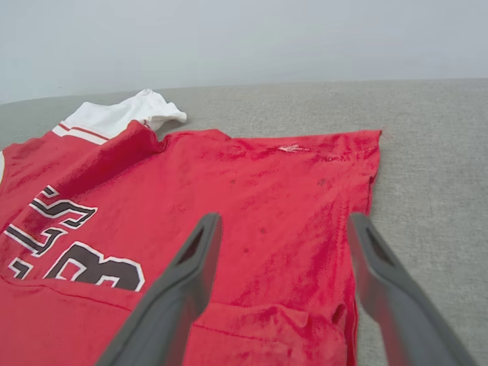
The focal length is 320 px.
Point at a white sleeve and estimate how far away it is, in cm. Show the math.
Pixel: (103, 119)
Endpoints: (67, 127), (174, 105)
Span in pixels = sqrt((174 - 67)^2 + (127 - 105)^2) = 109 px
Actual span ≈ 12.5 cm
Distance from the camera = focal length * actual span / span in pixels = 320 * 12.5 / 109 = 36.7 cm
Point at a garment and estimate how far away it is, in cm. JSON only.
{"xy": [92, 205], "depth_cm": 26.7}
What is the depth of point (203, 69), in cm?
63.8
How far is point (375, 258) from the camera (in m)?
0.086
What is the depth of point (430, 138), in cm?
27.6
